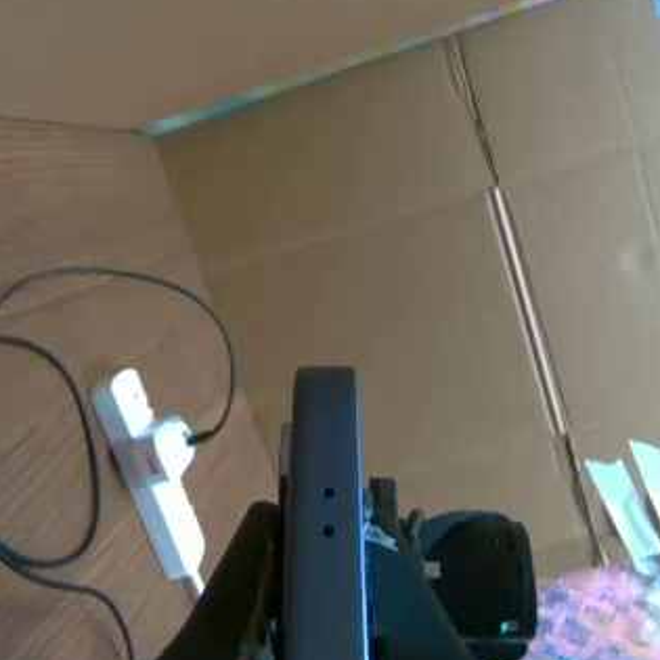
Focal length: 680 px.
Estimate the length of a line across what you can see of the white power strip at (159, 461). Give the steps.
Real size ≈ 20.7 cm
Endpoints: (121, 371), (200, 558)
Size in the image = sqrt((200 - 121)^2 + (558 - 371)^2) = 203 px
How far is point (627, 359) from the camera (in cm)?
97.1
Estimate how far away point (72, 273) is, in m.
0.656
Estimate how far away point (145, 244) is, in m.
0.847
